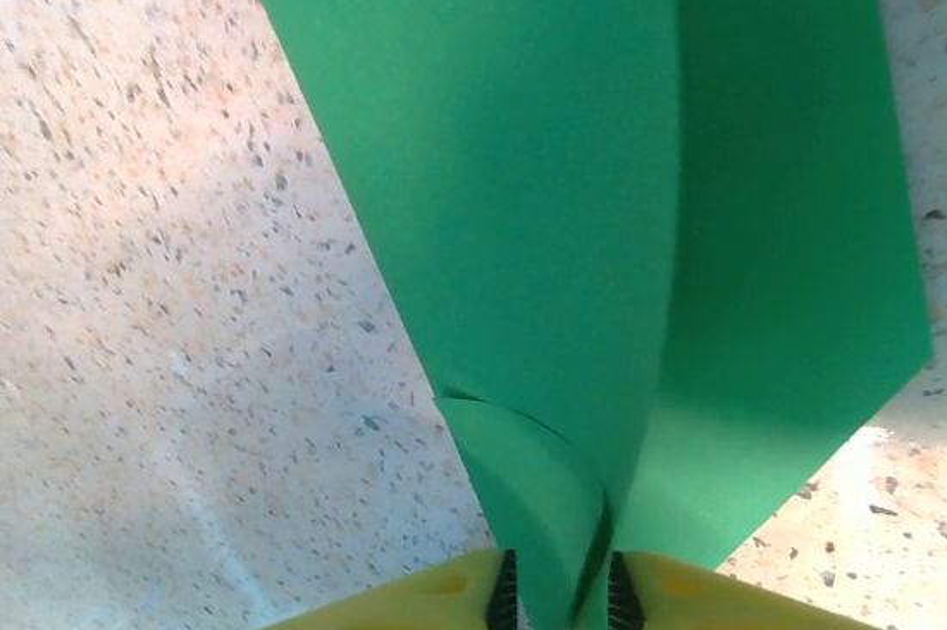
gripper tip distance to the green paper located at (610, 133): 0.065 m
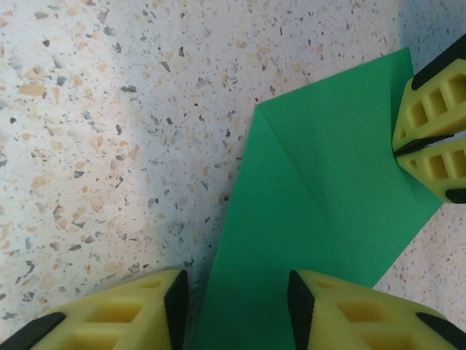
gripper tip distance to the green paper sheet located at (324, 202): 0.054 m
